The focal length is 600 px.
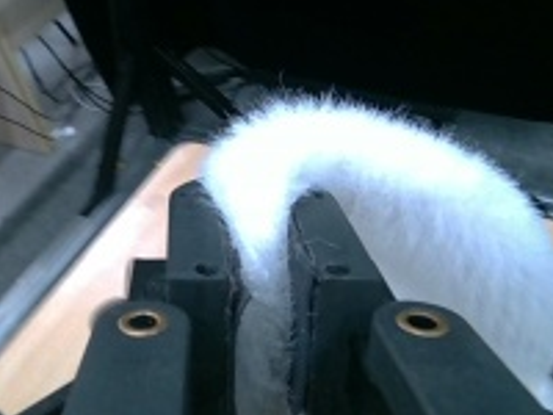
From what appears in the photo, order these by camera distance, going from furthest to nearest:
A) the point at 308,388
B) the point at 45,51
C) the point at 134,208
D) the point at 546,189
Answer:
the point at 45,51 → the point at 546,189 → the point at 134,208 → the point at 308,388

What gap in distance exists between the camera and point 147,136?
5.789 ft

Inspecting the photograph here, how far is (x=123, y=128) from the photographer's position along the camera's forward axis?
59.99 inches

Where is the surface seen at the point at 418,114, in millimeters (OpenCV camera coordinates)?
(353, -236, 1587)

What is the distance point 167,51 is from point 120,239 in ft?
3.387

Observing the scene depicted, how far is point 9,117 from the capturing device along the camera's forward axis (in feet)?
5.518

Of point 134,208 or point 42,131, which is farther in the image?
point 42,131

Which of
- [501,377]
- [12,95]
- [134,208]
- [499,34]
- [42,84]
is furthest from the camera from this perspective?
[42,84]

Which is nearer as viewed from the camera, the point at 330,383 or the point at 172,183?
the point at 330,383

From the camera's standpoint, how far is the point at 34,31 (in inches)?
63.91

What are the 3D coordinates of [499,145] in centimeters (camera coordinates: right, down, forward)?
(52.8, -15.2, 154.0)

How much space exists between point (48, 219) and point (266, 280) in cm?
157.4

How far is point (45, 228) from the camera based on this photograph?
59.93 inches

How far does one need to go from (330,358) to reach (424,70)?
1.475 metres

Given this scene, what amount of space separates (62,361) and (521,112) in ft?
4.018

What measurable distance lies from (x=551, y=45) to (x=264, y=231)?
1.350 meters

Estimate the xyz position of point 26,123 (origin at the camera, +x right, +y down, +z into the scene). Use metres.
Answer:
(-0.744, -0.251, 1.689)

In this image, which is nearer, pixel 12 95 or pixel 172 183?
pixel 172 183

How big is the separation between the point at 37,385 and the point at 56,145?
4.528 ft

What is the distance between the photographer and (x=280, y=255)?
97 millimetres

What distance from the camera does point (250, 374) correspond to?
0.092m

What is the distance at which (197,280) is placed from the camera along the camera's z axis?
3.08 inches

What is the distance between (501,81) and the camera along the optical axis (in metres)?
1.403
